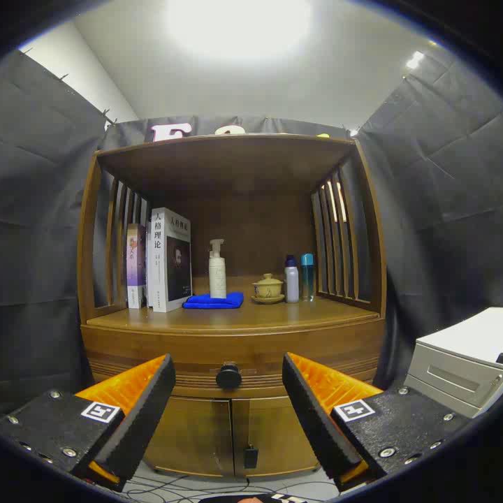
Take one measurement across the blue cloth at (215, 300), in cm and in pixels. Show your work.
Physical size ≈ 13.7 cm
Edge pixels: (186, 300), (243, 300)
Size in the image = 243 - 186 = 57 px
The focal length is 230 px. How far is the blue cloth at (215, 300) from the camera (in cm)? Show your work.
Depth = focal length × physical size / size in the image = 230 × 13.7 / 57 = 55.3 cm
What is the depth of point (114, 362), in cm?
33.1
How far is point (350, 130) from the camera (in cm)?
129.3
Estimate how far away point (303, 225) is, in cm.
69.5
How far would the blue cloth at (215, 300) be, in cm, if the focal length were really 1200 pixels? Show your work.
Depth = focal length × physical size / size in the image = 1200 × 13.7 / 57 = 288.4 cm
